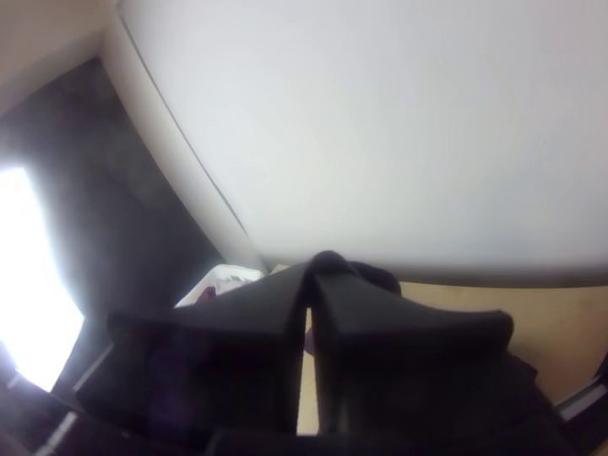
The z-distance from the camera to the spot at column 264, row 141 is 0.816 m.
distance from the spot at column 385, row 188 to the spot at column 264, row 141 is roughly 0.380 m
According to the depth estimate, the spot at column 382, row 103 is 0.521 m from the camera.
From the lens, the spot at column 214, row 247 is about 1.797 m away.
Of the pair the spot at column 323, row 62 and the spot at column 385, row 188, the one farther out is the spot at column 385, row 188.
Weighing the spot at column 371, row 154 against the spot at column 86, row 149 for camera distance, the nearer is the spot at column 371, row 154.
